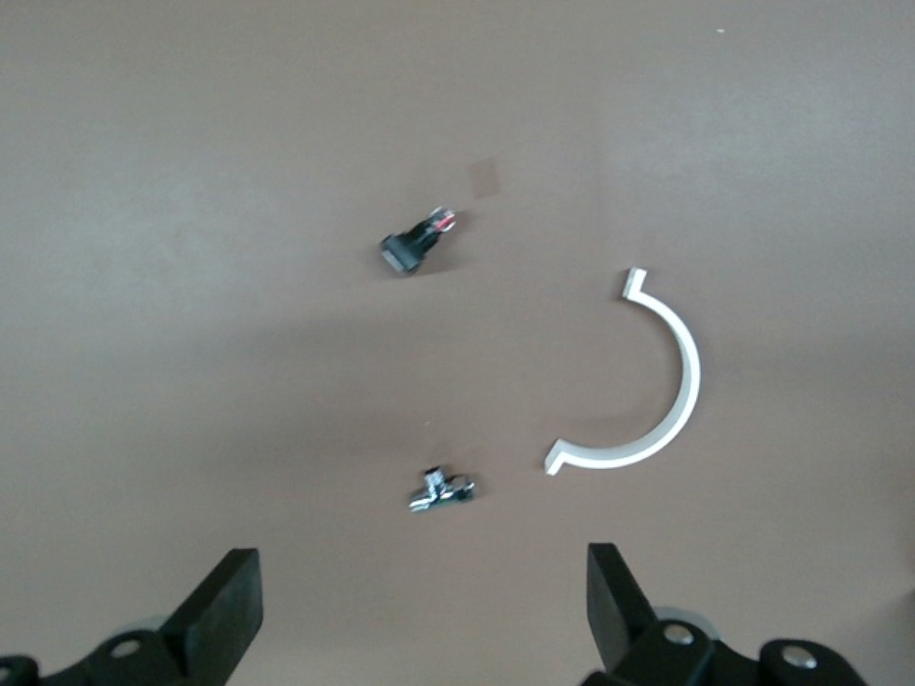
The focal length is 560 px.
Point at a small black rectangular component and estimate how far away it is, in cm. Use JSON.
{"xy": [415, 246], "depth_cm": 44.7}
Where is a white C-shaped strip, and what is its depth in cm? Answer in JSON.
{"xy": [691, 385], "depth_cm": 47.3}
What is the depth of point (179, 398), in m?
0.527
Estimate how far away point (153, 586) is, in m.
0.572
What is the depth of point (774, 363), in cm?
47.5
